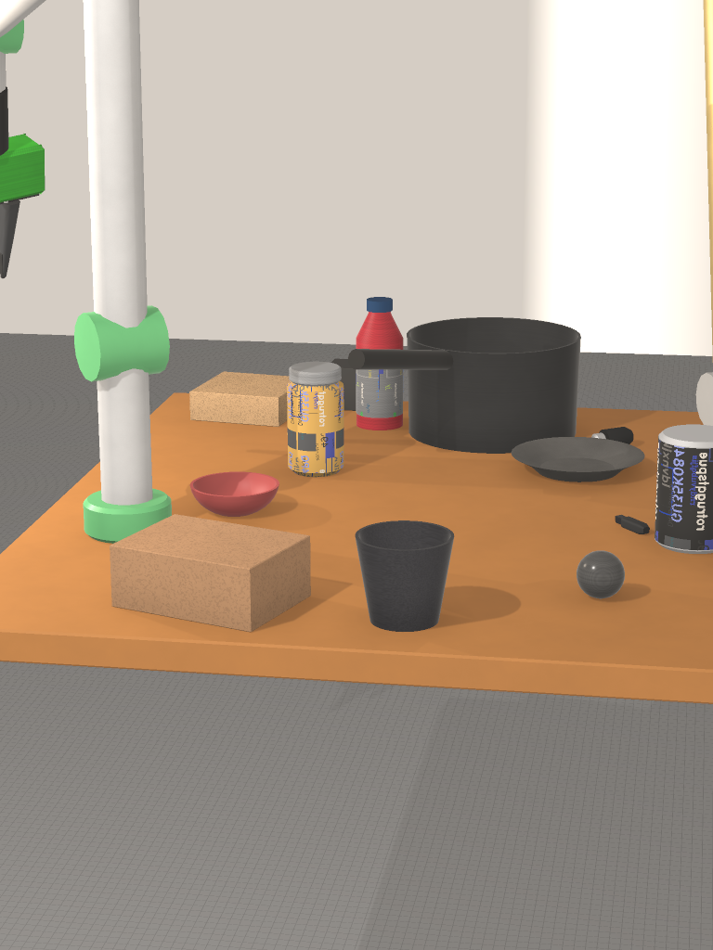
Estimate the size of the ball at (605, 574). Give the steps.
Real size ~ 4.2 cm
Edge pixels: (576, 574), (624, 574)
Apparent size = 624 - 576 = 48 px
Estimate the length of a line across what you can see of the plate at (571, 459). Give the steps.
Real size ~ 13.5 cm
Edge pixels: (516, 459), (642, 459)
Apparent size = 642 - 516 = 126 px
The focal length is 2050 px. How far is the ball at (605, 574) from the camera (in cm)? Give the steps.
Distance from the camera = focal length * real size / apparent size = 2050 * 4.2 / 48 = 179.4 cm
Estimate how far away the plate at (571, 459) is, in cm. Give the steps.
Distance from the camera = focal length * real size / apparent size = 2050 * 13.5 / 126 = 219.6 cm
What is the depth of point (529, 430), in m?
2.29
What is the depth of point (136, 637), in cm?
173.3
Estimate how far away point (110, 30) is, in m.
1.85
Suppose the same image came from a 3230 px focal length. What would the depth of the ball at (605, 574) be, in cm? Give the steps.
Distance from the camera = focal length * real size / apparent size = 3230 * 4.2 / 48 = 282.6 cm
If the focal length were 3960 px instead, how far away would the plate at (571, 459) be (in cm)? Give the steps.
Distance from the camera = focal length * real size / apparent size = 3960 * 13.5 / 126 = 424.3 cm
